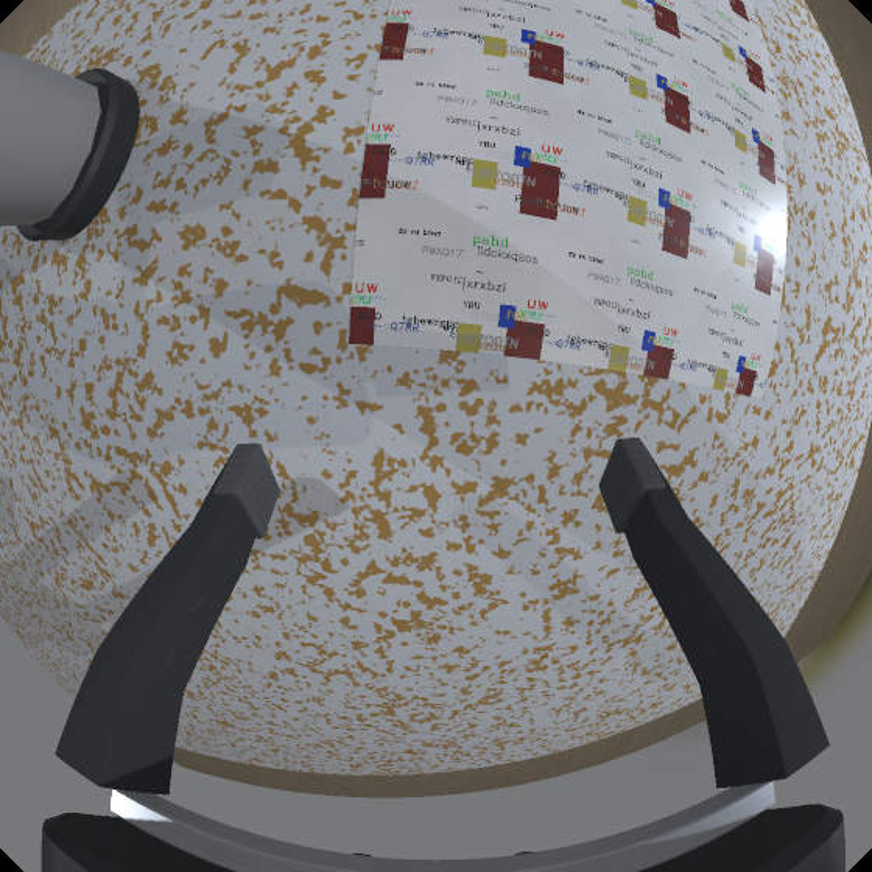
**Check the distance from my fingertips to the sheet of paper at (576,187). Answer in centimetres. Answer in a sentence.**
The straight-line distance between the gripper tips and the sheet of paper is 11.6 centimeters.

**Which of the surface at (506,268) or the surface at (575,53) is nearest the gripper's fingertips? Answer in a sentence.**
Looking at the surface at (506,268) and the surface at (575,53), the one closer to the robot's fingers is the surface at (506,268).

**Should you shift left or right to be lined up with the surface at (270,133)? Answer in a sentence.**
Compared with the jaws, the surface at (270,133) is off to the left.

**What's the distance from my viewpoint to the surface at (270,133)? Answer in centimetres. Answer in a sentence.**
Relative to the camera, the surface at (270,133) sits at a depth of 9.9 centimeters.

